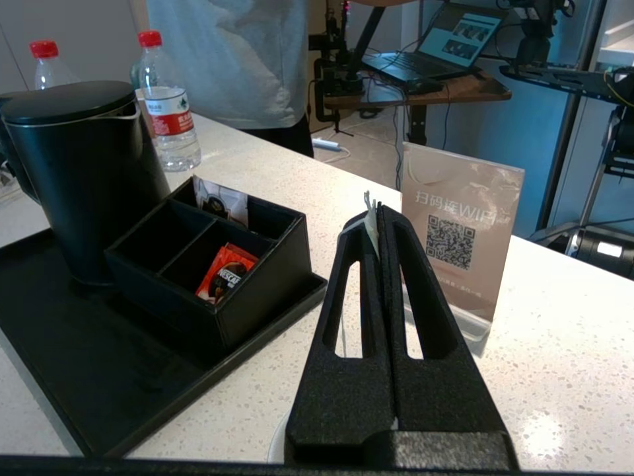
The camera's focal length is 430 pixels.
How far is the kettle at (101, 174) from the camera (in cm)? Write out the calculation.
Physical size ≈ 12.6 cm
Edge pixels: (34, 199), (156, 155)
Size in pixels = sqrt((156 - 34)^2 + (199 - 155)^2) = 130 px
Depth = focal length * physical size / size in pixels = 430 * 12.6 / 130 = 41.7 cm
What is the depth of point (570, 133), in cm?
136.5
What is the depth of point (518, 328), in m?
0.388
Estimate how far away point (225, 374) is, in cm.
36.2
